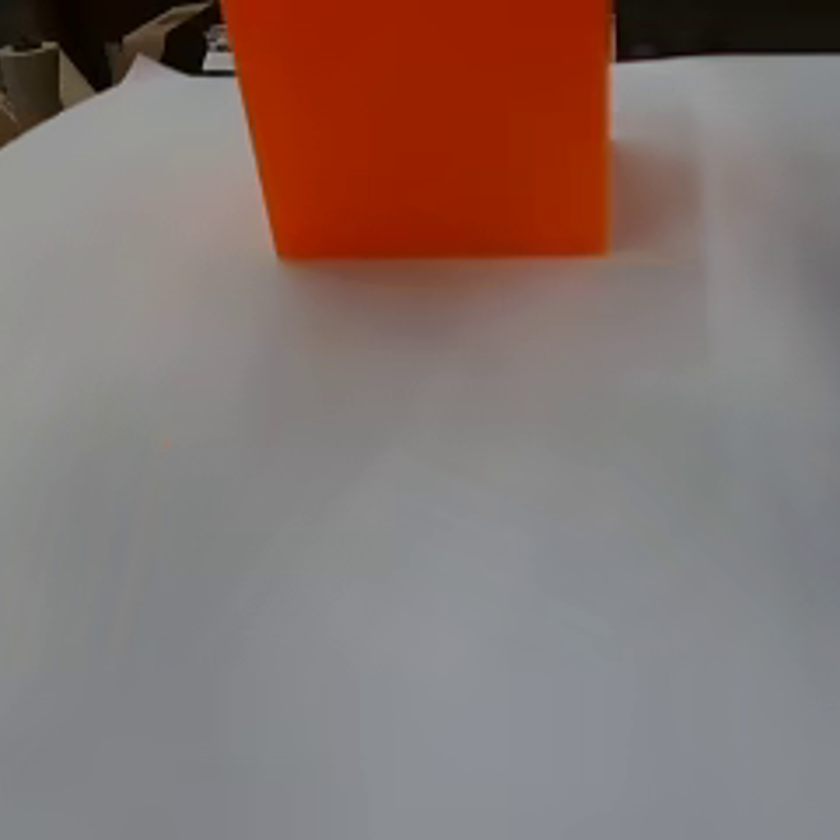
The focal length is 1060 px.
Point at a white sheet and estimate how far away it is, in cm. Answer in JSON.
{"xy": [526, 561], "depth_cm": 11.2}
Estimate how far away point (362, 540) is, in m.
0.116
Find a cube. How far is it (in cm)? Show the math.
Pixel: (421, 120)
Edge pixels: (250, 131), (610, 131)
Apparent span = 610 − 250 = 360 px
Actual span ≈ 5.3 cm
Depth = focal length × actual span ÷ apparent span = 1060 × 5.3 ÷ 360 = 15.6 cm
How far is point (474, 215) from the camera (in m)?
0.162
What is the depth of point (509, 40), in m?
0.147
